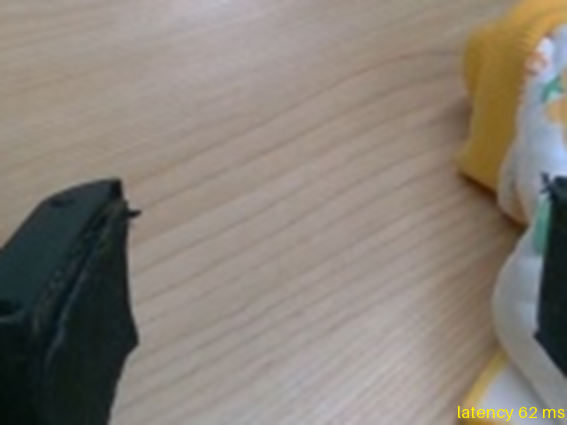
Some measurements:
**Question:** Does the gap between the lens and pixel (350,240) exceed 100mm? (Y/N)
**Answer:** Y

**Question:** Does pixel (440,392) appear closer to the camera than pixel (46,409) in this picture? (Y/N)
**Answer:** N

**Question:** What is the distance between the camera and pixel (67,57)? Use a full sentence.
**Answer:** Pixel (67,57) appears at a camera distance of 272mm.

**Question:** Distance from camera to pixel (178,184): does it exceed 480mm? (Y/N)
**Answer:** N

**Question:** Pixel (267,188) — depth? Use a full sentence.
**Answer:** The distance between the lens and pixel (267,188) is 246mm.

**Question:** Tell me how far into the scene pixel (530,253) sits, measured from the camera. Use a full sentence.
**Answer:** In this image, the depth of pixel (530,253) is roughly 185mm.

